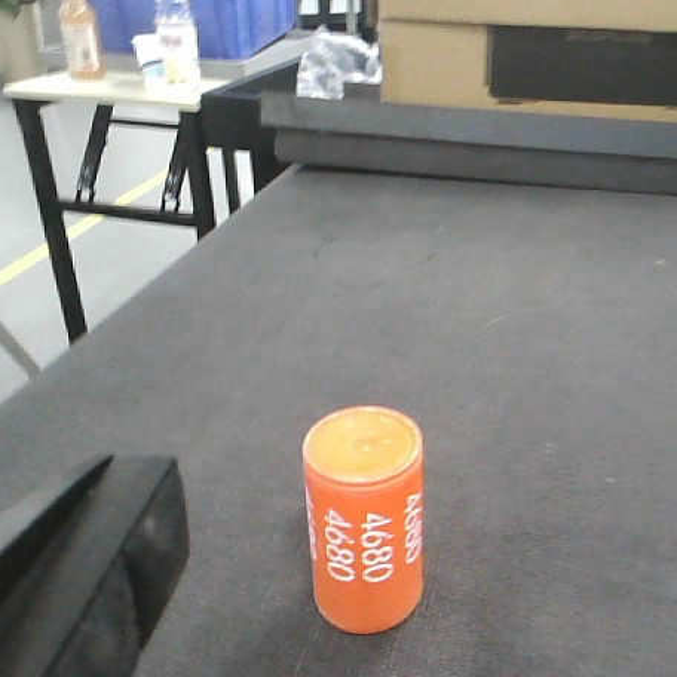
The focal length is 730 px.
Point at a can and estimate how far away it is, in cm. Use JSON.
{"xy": [364, 520], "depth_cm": 27.6}
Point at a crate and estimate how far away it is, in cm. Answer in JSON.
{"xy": [221, 2], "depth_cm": 138.8}
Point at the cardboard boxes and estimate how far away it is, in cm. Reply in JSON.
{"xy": [615, 40], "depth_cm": 73.9}
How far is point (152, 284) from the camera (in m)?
0.592
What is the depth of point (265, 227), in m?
0.693
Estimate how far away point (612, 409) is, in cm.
44.5
